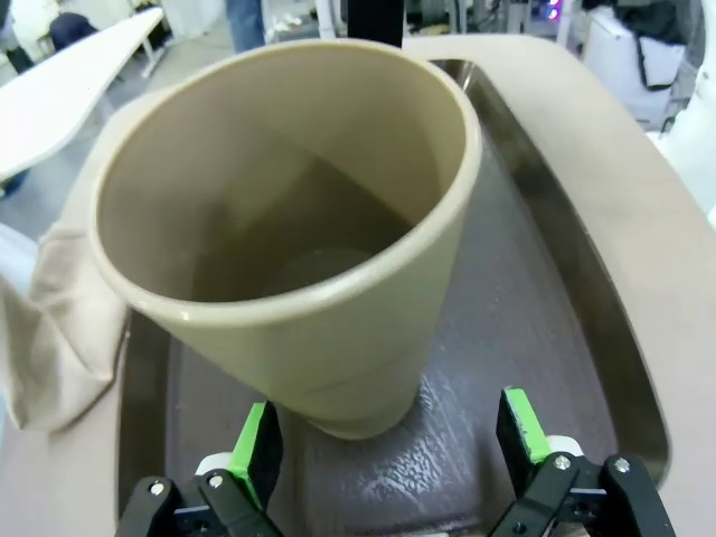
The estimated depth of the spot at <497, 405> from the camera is 20 cm.
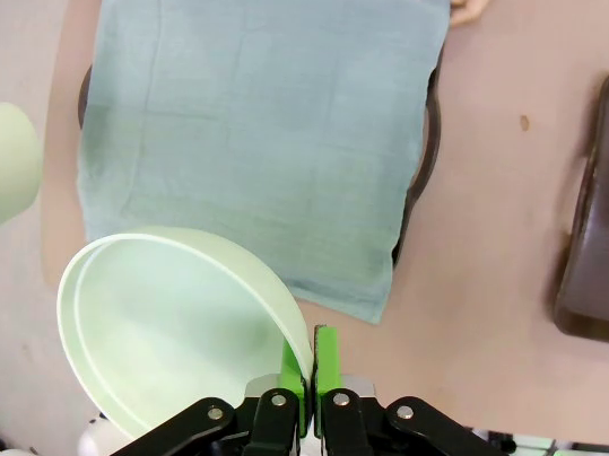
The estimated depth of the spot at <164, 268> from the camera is 15 cm.
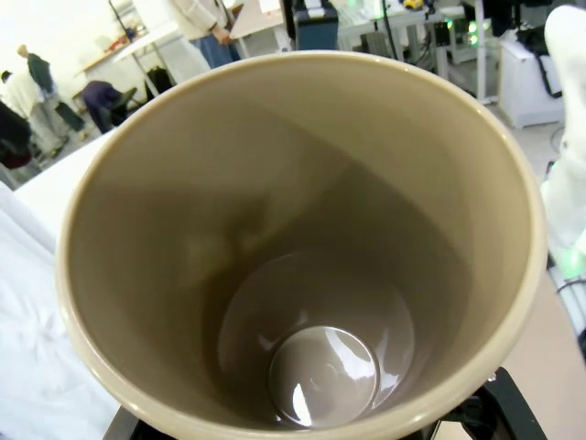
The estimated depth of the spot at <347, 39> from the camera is 156 cm.
